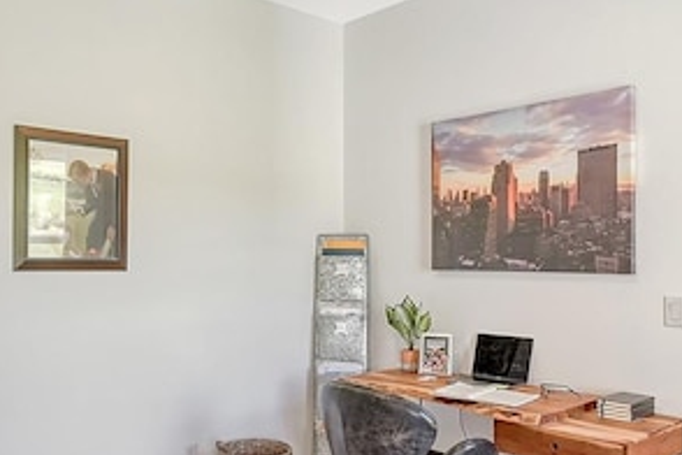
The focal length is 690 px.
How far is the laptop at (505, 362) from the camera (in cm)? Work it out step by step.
Opposite edges: (473, 355), (531, 362)
True span ≈ 26.7 cm
Span in pixels = √((531 - 473)² + (362 - 355)²) = 58 px
Distance from the camera = focal length × true span / span in pixels = 690 × 26.7 / 58 = 317.6 cm
